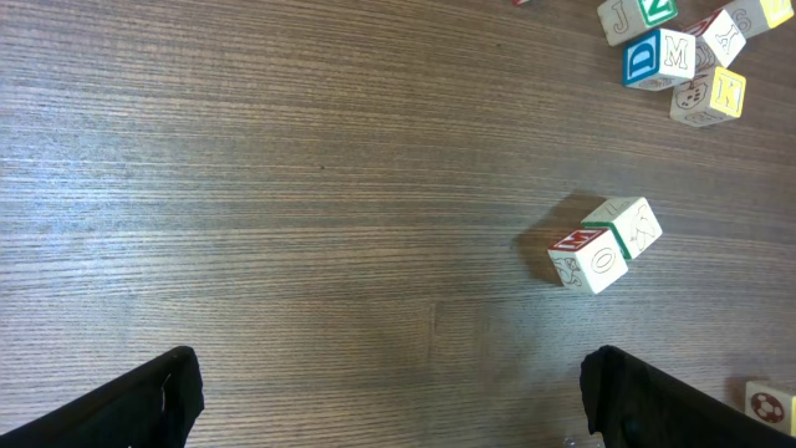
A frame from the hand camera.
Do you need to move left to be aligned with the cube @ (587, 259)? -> no
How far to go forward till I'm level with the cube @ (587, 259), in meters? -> 0.14
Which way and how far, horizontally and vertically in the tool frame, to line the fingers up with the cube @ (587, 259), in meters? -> right 0.11, down 0.05
